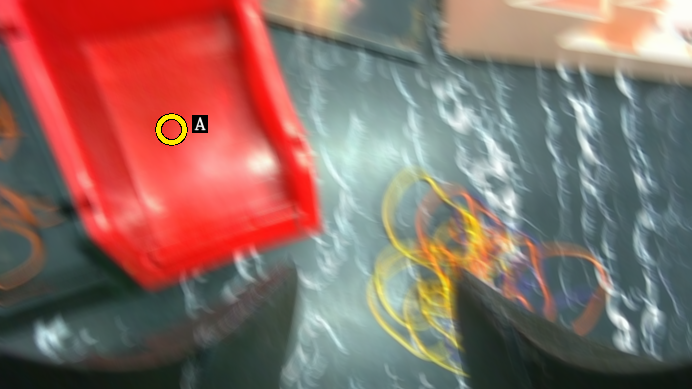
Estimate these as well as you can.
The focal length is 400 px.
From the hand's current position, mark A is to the left.
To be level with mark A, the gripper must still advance 150 millimeters.
